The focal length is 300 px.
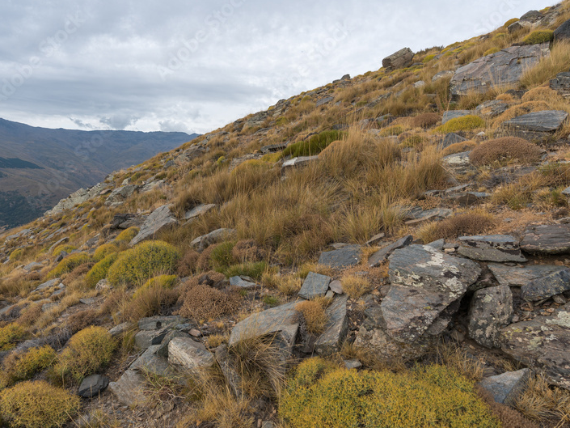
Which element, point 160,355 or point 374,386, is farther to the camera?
point 160,355

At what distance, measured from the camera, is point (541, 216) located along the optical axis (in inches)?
155

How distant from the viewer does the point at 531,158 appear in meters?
5.66

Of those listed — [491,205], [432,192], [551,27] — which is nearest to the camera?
[491,205]

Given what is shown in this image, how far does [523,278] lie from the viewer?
3.10 meters

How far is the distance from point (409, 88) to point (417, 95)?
1213 millimetres

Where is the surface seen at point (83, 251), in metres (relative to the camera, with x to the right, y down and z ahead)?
(-6.58, 1.19, 8.95)

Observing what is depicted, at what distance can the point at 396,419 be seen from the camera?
215 cm

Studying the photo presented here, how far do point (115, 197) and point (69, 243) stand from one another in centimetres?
547

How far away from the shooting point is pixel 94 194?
2163 cm

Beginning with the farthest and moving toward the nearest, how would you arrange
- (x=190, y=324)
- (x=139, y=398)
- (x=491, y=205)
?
1. (x=491, y=205)
2. (x=190, y=324)
3. (x=139, y=398)

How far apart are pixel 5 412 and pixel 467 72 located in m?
14.6

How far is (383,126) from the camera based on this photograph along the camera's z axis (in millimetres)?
10281

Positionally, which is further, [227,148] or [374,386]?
[227,148]

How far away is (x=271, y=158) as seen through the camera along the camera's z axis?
1013 cm

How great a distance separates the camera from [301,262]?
15.3 feet

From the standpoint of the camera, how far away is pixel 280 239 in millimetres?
5399

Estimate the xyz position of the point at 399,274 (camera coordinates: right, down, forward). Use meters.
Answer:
(1.15, 0.62, 3.34)

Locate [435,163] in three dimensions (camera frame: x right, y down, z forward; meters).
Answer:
(2.73, -0.97, 5.88)

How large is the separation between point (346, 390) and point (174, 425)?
157 cm

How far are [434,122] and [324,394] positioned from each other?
30.2ft

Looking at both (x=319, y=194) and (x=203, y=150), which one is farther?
(x=203, y=150)

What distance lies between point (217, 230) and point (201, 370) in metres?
3.55
